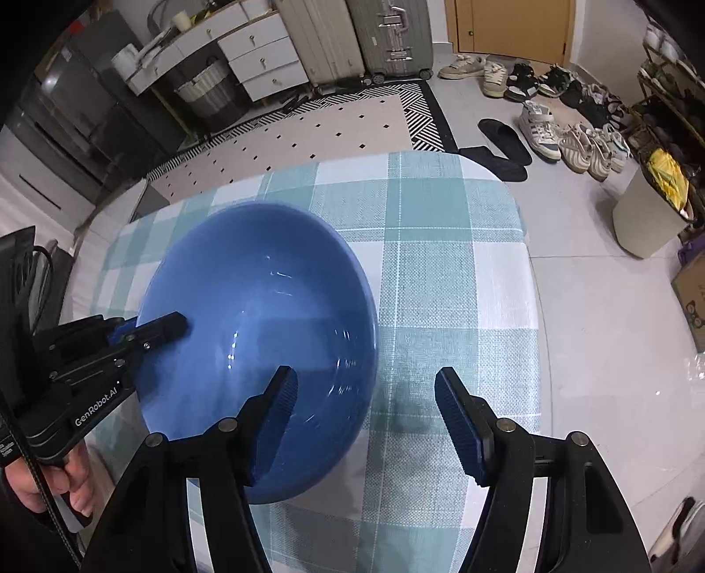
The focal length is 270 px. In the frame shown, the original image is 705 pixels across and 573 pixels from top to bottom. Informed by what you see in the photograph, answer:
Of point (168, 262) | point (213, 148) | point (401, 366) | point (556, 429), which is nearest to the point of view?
point (168, 262)

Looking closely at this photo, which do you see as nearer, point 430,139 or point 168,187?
point 430,139

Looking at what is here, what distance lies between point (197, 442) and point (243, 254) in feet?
0.41

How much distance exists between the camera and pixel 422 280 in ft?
0.67

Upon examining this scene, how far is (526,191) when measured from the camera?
690mm

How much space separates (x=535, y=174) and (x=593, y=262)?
355 millimetres

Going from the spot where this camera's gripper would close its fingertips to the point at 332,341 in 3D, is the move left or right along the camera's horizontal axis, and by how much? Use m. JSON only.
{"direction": "left", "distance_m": 0.022}

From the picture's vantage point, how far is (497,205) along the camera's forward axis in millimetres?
209

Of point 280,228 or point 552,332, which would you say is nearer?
point 280,228

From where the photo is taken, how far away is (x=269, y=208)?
13.8 cm

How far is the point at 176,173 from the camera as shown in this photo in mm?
1194

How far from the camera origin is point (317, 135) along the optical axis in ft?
3.14

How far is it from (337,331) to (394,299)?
0.192ft

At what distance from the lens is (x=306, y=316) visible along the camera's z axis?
0.17 metres

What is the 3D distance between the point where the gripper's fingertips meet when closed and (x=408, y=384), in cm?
6.2

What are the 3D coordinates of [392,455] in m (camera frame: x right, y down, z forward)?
(0.019, 0.105, 0.167)

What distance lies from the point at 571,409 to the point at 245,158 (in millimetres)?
1511

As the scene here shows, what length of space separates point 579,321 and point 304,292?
0.71m

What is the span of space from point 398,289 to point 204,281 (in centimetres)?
14.2

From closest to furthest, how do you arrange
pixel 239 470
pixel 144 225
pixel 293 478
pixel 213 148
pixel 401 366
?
pixel 239 470 → pixel 293 478 → pixel 401 366 → pixel 144 225 → pixel 213 148

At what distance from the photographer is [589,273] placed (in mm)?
572

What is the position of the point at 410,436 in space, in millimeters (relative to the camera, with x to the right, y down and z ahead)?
(31, 90, 169)

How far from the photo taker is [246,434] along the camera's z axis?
71 millimetres

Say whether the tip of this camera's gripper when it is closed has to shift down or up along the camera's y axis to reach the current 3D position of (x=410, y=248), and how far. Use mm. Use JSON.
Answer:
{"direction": "up", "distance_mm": 82}

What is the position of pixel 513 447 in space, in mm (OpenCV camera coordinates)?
(42, 41, 61)

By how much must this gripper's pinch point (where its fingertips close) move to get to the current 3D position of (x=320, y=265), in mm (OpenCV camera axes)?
(-27, -60, 24)

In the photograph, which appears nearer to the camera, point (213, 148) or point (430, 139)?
point (430, 139)
